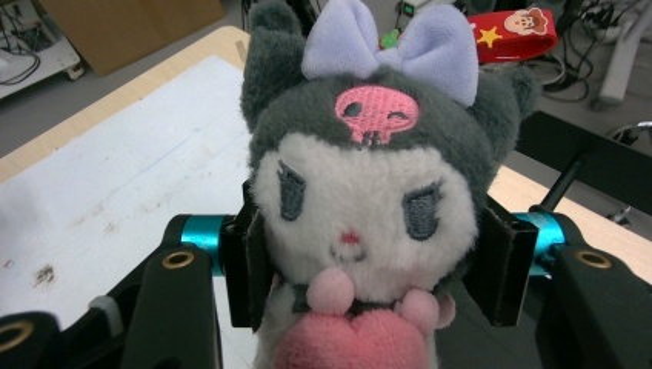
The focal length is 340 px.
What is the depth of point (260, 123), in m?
0.069
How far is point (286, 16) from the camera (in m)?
0.080
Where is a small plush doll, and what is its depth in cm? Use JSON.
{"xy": [383, 126], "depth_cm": 6.1}
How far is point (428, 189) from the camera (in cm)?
6.1
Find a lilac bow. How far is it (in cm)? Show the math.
Location: (432, 56)
Opposite edges: (313, 30), (478, 58)
Apparent size = √((478 − 313)² + (58 − 30)²) = 167 px
Real size ≈ 3.6 cm
Depth = focal length × real size ÷ apparent size = 340 × 3.6 ÷ 167 = 7.3 cm
